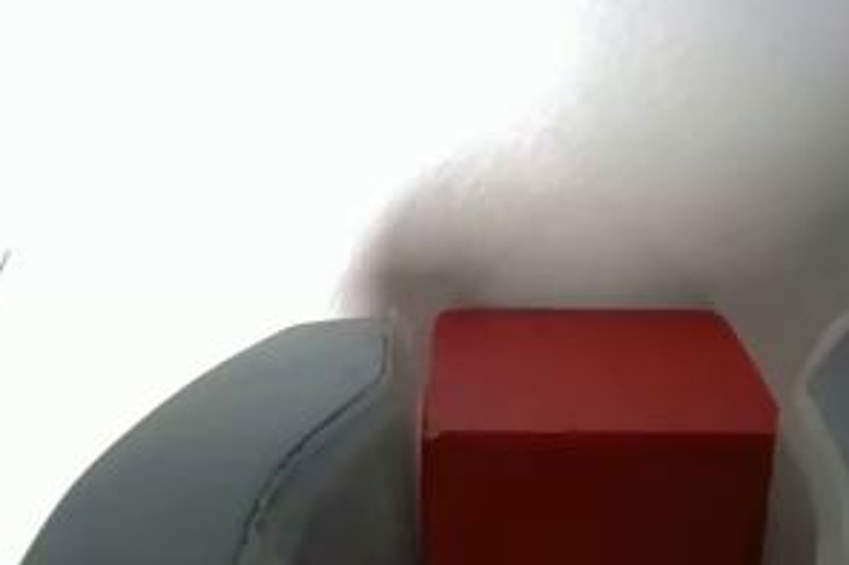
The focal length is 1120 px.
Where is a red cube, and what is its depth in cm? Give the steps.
Position in the image: (595, 500)
Edge pixels: (423, 517), (764, 517)
Apparent size = 764 − 423 = 341 px
Actual size ≈ 3.5 cm
Distance from the camera = focal length × actual size ÷ apparent size = 1120 × 3.5 ÷ 341 = 11.5 cm
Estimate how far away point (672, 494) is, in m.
0.12
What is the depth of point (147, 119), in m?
0.14
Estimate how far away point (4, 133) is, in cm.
14.8
